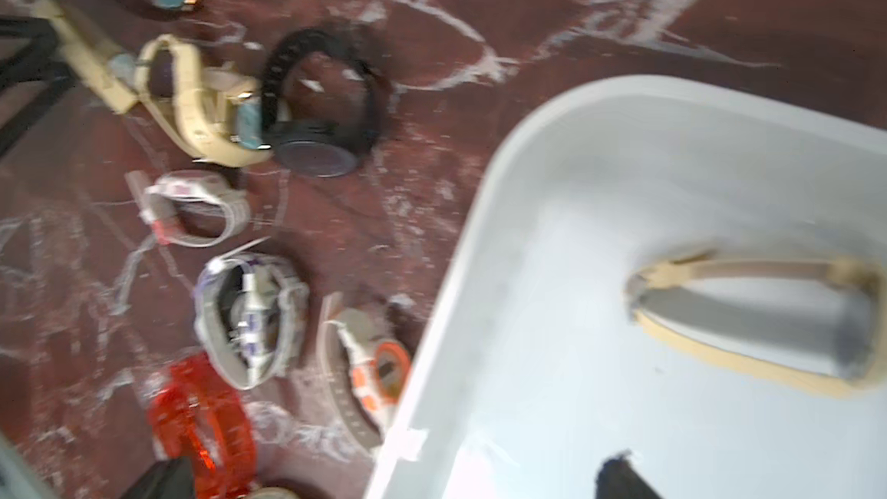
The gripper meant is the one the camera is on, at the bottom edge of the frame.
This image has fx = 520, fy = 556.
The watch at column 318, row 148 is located 0.169 metres from the end effector's fingertips.
